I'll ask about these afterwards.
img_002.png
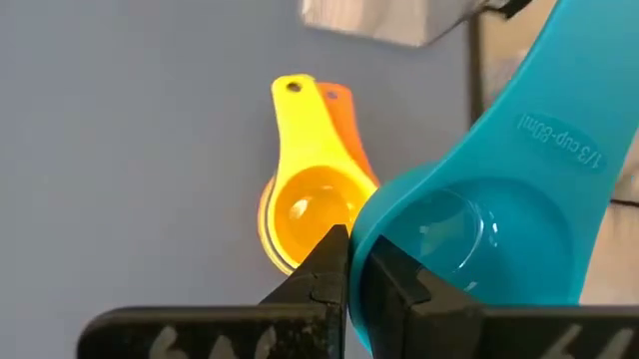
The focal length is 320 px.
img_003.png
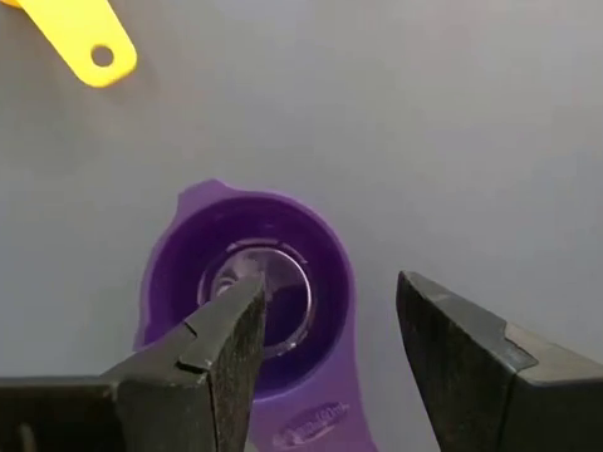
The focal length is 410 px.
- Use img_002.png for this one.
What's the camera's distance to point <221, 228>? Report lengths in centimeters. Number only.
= 23.2
